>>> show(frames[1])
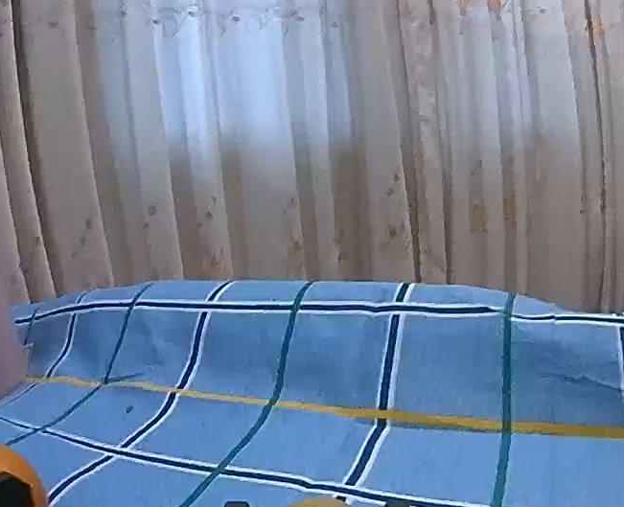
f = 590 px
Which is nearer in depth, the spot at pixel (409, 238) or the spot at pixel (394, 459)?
The spot at pixel (394, 459).
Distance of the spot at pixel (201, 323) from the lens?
Approx. 45.6 centimetres.
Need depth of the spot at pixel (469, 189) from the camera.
Approx. 167.6 centimetres.
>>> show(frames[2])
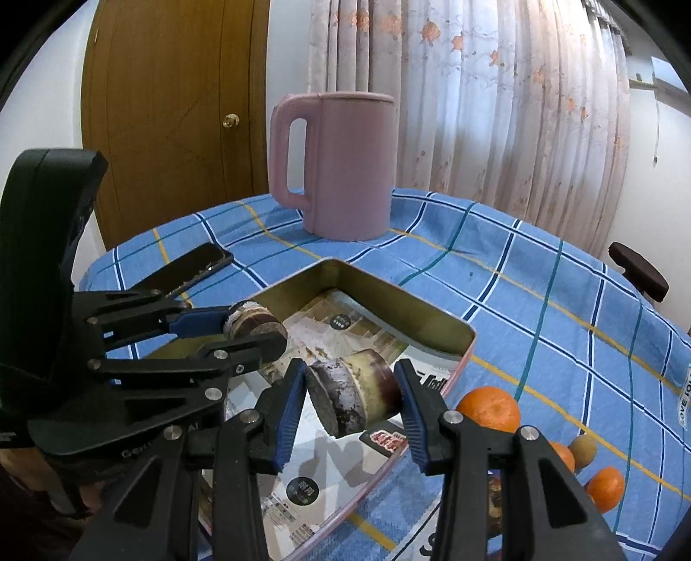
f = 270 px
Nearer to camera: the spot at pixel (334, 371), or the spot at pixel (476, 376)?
The spot at pixel (334, 371).
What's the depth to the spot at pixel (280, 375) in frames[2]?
Approx. 19.0 centimetres.
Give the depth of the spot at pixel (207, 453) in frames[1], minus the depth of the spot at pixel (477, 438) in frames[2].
27.5 centimetres.
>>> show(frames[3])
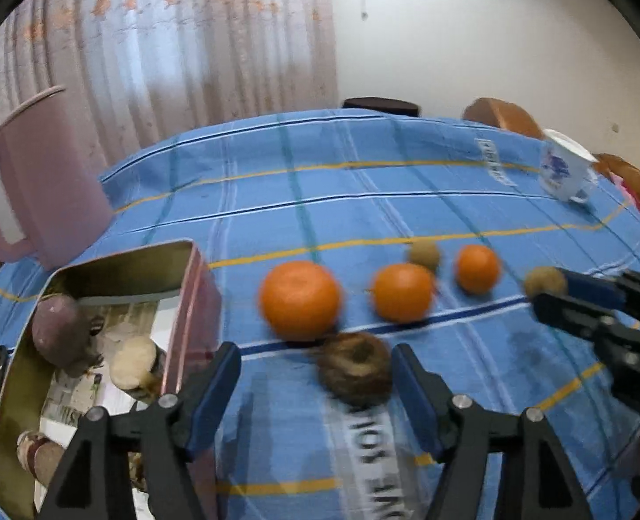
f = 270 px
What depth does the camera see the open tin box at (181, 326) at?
Approx. 11.5 centimetres.
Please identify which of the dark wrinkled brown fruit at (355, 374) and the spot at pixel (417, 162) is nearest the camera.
The dark wrinkled brown fruit at (355, 374).
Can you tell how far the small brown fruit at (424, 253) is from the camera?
Approx. 18.0 centimetres.
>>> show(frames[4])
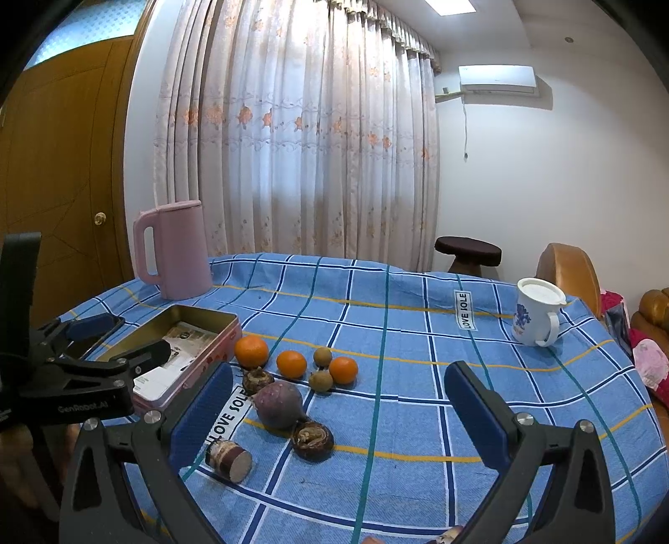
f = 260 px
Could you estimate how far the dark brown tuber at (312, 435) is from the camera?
Approx. 20.6 centimetres.
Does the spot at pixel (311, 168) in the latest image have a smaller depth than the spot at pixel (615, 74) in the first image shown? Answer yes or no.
Yes.
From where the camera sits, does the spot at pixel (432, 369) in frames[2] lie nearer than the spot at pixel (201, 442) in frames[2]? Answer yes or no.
No.
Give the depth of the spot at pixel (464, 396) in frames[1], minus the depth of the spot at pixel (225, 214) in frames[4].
-78.0 centimetres.
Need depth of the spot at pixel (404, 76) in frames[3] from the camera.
Approx. 190.9 centimetres.
